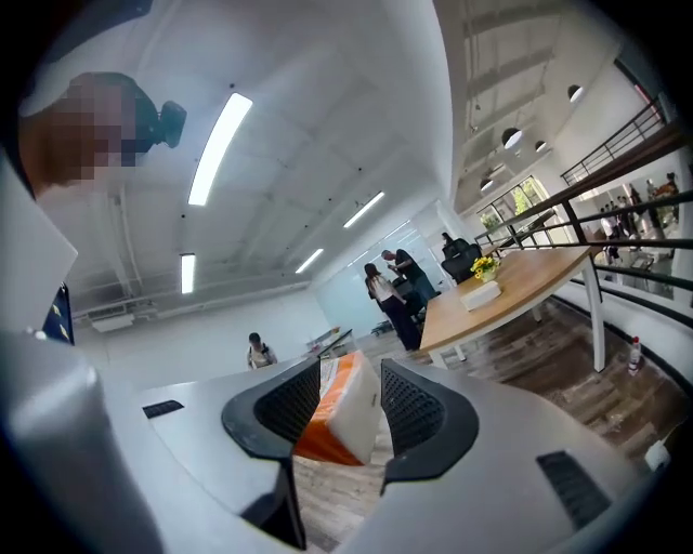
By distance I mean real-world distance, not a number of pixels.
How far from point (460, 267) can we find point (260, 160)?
3354mm

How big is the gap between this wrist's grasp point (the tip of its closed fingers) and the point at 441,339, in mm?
778

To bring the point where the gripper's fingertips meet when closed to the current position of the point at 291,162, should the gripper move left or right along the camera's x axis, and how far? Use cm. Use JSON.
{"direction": "left", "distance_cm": 99.4}

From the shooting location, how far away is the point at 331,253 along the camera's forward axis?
543.2cm

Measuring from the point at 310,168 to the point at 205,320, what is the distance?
4.352 meters

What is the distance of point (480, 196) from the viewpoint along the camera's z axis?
15.587 ft

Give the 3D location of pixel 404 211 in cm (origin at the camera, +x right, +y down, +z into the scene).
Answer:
(155.8, -184.5, 414.3)

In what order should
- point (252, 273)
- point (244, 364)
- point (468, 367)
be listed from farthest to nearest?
point (252, 273), point (244, 364), point (468, 367)

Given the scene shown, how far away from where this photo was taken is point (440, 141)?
5.526 ft

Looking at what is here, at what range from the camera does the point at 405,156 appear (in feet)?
11.006

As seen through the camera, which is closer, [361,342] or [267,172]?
[267,172]

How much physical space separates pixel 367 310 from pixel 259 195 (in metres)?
4.165

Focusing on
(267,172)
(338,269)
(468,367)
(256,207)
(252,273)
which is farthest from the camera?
(338,269)

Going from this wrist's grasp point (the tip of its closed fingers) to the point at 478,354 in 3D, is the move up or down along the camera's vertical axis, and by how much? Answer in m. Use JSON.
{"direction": "down", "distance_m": 0.705}

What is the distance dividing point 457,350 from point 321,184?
382.4cm

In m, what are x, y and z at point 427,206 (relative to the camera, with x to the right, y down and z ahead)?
(2.099, -1.919, 3.840)

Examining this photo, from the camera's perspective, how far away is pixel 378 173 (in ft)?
12.151

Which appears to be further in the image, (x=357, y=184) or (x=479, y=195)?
(x=479, y=195)

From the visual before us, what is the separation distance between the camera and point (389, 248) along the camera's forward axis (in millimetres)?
4534

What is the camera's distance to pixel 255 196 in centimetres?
270.8

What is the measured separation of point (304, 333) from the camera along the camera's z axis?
16.892 ft

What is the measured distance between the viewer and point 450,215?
3571 mm

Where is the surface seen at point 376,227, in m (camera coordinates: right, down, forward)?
(0.840, -1.493, 4.601)

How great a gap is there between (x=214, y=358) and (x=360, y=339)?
13.635 ft

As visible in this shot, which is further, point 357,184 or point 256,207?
point 357,184

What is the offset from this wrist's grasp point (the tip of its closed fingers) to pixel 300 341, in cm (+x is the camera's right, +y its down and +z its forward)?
(-149.6, 195.2, 480.7)

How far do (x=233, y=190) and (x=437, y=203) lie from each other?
4637 mm
